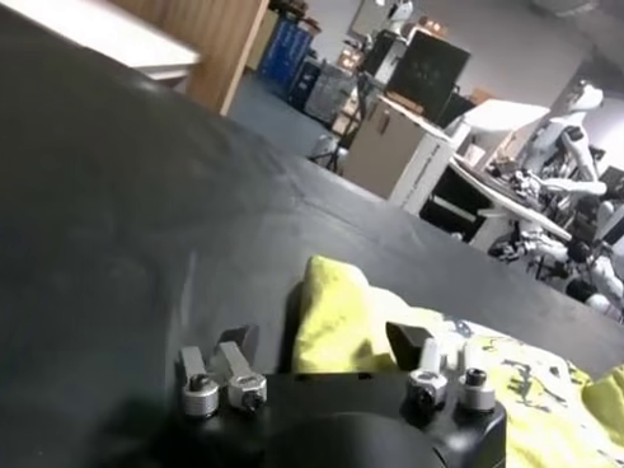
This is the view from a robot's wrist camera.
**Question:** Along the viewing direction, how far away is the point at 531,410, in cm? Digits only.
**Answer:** 23

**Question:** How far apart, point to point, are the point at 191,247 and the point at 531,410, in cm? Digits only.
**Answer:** 23

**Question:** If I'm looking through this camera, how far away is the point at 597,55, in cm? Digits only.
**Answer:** 593

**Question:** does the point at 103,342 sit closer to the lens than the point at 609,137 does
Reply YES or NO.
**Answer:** YES

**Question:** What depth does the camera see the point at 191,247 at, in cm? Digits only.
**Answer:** 28

